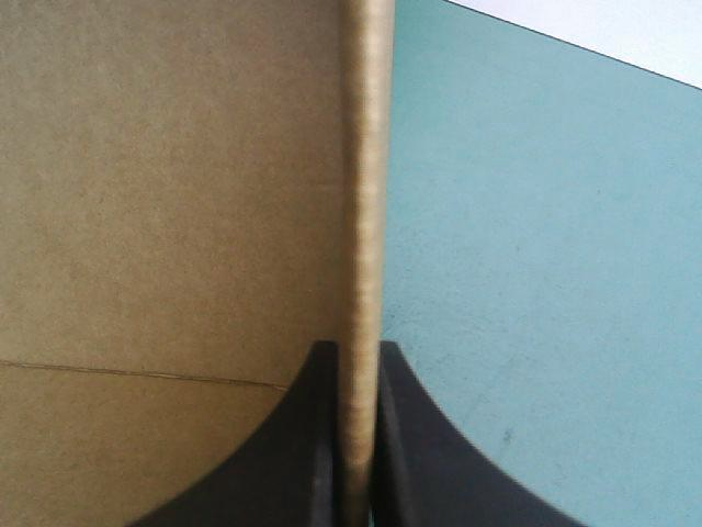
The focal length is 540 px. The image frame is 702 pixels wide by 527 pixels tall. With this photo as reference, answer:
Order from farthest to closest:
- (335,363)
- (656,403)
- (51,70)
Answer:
1. (656,403)
2. (51,70)
3. (335,363)

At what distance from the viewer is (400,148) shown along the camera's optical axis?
470mm

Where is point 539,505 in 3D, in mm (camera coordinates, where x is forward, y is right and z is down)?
(64, 22, 31)

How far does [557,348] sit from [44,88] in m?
0.38

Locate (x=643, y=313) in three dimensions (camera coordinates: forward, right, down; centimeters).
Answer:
(42.5, 22.9, 5.9)

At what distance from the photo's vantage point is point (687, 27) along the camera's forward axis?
1.691 feet

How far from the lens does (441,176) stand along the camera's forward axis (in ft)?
1.52

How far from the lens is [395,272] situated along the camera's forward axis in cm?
43.4

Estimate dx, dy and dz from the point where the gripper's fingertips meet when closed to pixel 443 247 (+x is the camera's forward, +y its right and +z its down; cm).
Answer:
(31.9, 7.6, -2.4)

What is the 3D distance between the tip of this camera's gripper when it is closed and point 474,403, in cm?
30.8

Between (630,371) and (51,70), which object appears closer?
(51,70)

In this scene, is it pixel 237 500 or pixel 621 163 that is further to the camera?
pixel 621 163

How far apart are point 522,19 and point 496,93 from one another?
0.09 m

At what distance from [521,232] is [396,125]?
0.462ft

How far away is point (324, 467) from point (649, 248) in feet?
1.46

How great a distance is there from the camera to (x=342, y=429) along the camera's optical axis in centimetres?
8.6

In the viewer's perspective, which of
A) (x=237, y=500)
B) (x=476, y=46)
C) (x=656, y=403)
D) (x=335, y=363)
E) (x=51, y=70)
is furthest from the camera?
(x=476, y=46)

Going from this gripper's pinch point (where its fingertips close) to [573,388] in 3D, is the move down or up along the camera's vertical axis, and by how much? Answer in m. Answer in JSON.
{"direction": "down", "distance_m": 0.080}

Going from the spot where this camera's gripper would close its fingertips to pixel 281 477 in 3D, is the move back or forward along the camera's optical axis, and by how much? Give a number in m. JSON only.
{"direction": "back", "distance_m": 0.053}

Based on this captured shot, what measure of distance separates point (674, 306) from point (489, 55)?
0.27 metres

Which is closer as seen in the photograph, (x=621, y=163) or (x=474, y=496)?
(x=474, y=496)

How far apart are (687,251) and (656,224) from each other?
0.03m

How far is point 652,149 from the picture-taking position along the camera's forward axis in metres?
0.47

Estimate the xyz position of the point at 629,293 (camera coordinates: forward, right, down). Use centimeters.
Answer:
(43.0, 22.0, 4.4)

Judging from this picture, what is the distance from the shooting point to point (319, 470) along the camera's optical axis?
0.236 feet

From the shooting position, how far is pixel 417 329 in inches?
16.50

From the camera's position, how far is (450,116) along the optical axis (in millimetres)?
481
